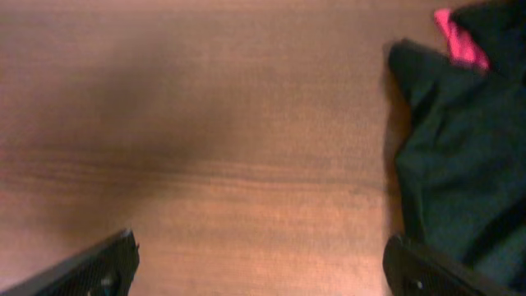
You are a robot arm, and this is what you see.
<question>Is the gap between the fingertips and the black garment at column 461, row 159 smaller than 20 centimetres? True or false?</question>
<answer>False.</answer>
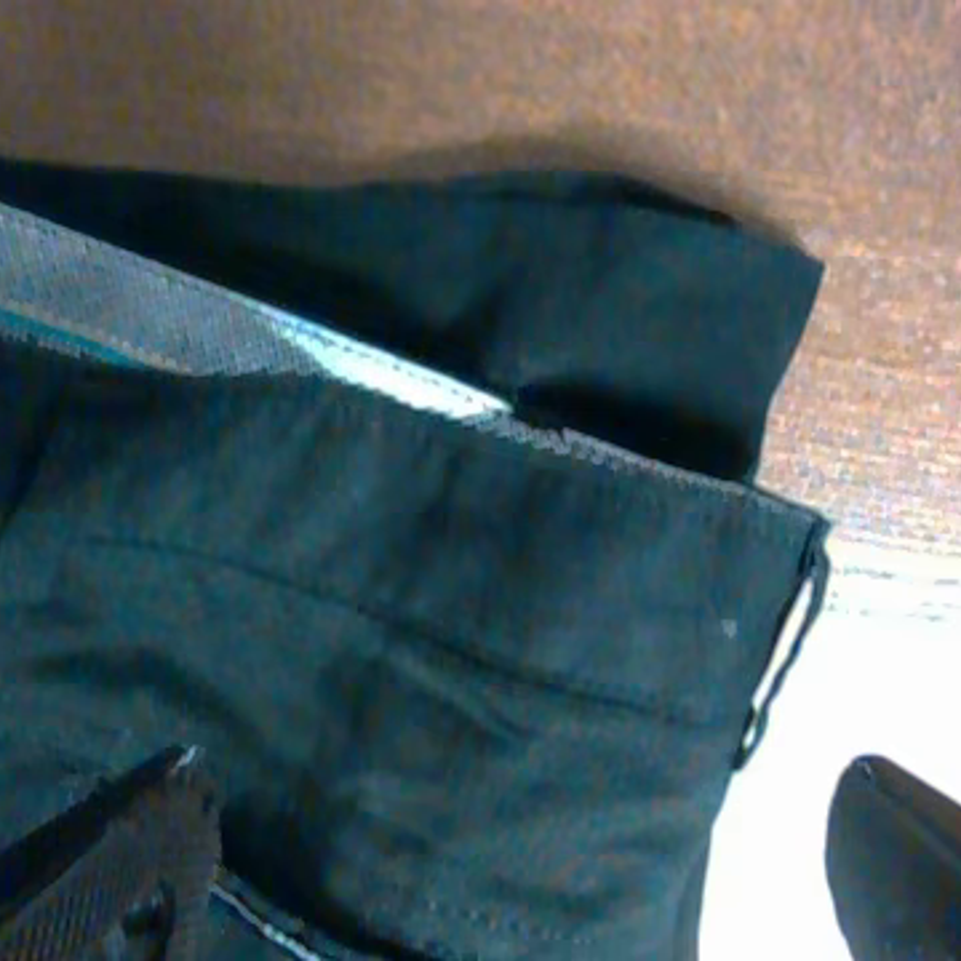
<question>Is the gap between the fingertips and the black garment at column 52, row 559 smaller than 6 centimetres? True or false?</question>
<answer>False.</answer>
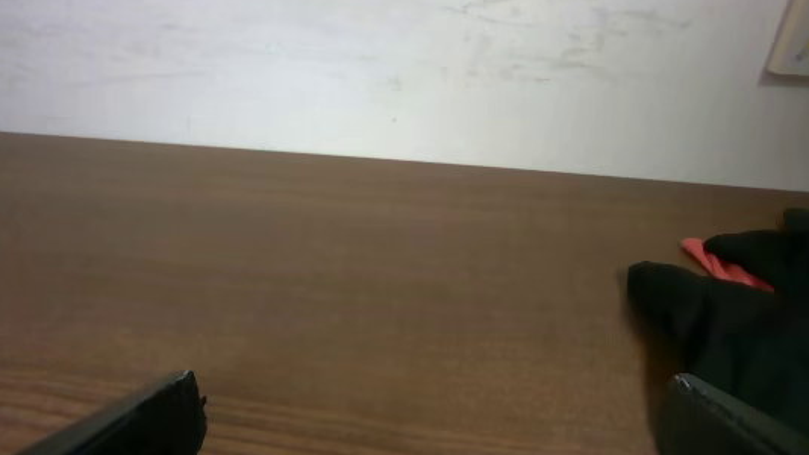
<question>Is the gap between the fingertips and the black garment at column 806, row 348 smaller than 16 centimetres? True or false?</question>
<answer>False.</answer>
